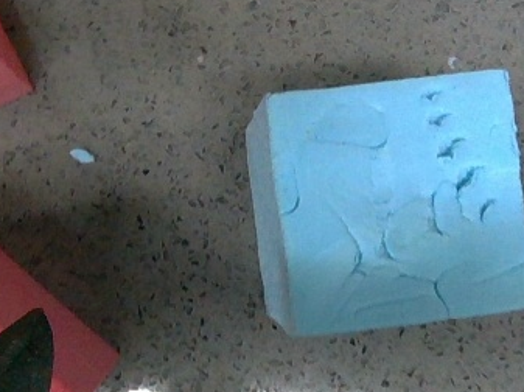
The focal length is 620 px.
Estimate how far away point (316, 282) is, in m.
0.14
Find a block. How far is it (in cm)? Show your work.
Pixel: (391, 217)
Endpoints: (375, 84), (402, 323)
Size in pixels = √((402 - 375)² + (323 - 84)²) = 241 px
Real size ≈ 5.6 cm
Depth = focal length × real size / size in pixels = 620 × 5.6 / 241 = 14.4 cm
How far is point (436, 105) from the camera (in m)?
0.15
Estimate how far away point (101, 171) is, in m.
0.20
